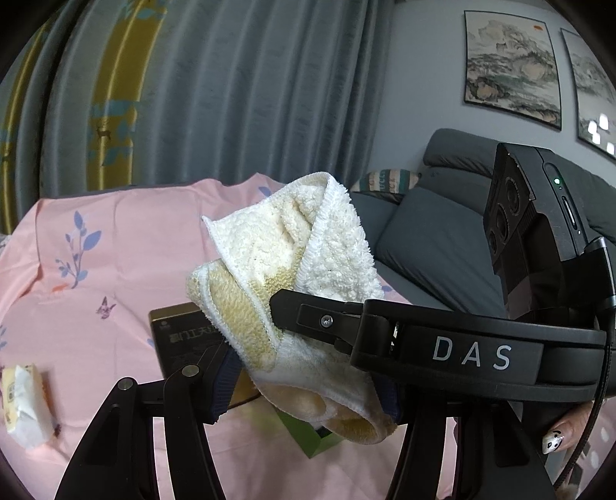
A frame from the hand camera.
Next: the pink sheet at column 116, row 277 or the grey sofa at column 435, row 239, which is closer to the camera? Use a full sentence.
Of the pink sheet at column 116, row 277 and the grey sofa at column 435, row 239, the camera is closer to the pink sheet.
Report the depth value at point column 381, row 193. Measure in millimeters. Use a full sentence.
Relative to the camera, point column 381, row 193 sits at a depth of 1061 mm.
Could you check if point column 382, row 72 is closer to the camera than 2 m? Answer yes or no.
yes
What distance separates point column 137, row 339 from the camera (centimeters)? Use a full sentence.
In this image, the depth of point column 137, row 339 is roughly 33.2 cm.
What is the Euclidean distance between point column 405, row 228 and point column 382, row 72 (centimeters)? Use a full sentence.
Point column 382, row 72 lies at a distance from point column 405, row 228 of about 115.6 cm.
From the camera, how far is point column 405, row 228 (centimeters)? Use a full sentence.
The distance between the lens and point column 405, row 228 is 84.2 cm.
